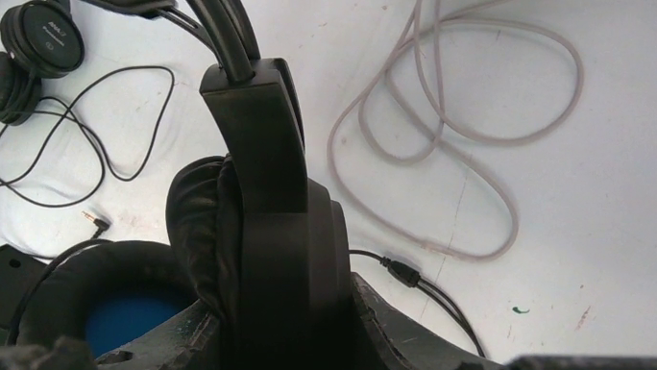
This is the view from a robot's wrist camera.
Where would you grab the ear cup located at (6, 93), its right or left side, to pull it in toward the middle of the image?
Right.
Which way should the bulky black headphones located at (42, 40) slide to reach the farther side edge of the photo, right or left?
Right.
